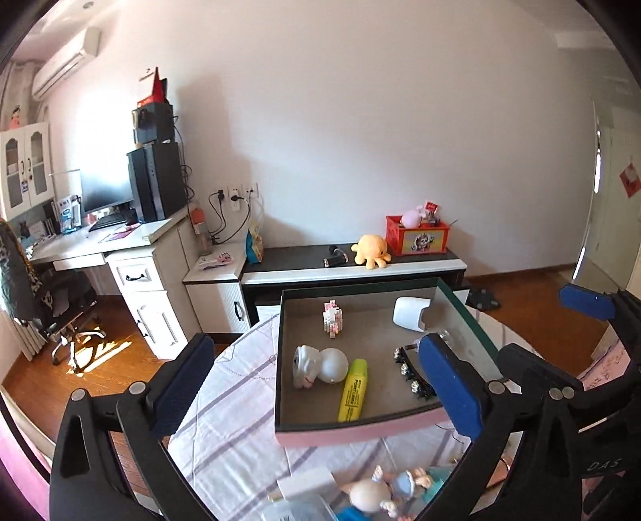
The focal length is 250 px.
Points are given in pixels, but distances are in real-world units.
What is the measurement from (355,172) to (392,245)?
45.9cm

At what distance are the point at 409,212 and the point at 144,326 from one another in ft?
5.130

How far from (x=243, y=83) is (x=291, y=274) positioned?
1068mm

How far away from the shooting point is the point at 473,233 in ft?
4.968

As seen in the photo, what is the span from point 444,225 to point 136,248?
1.589 m

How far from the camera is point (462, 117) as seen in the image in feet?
3.791

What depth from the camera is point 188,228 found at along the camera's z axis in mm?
1179

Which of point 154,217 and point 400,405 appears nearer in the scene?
point 400,405

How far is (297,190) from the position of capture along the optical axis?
4.348 ft

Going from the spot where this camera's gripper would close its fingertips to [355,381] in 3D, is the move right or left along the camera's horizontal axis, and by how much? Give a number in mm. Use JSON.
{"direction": "right", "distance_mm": 51}

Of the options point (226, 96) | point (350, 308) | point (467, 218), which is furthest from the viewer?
point (467, 218)

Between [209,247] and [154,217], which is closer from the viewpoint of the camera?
[154,217]

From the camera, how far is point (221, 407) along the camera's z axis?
25.9cm

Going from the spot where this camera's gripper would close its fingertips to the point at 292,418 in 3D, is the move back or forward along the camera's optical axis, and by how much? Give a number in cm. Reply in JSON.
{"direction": "forward", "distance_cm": 11.5}

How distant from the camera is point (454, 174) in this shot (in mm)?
1322

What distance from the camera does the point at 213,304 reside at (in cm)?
117.0

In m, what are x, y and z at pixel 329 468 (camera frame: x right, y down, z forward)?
(0.016, 0.215, 0.193)

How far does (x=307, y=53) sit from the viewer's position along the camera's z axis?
0.981 m

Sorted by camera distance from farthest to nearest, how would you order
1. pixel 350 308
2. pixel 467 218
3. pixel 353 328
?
pixel 467 218 → pixel 350 308 → pixel 353 328

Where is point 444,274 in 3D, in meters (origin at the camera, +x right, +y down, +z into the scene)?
(0.699, 0.059, 1.202)

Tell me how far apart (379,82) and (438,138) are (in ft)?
1.597

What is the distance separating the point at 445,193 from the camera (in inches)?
54.22

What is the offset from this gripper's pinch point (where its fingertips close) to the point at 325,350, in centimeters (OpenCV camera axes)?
(1.3, 7.4, 16.7)

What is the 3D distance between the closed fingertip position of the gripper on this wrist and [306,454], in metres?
0.190

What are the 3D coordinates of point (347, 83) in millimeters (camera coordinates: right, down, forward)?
(176, -977, 1075)

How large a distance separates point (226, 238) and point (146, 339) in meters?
0.759

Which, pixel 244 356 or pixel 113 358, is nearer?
pixel 244 356
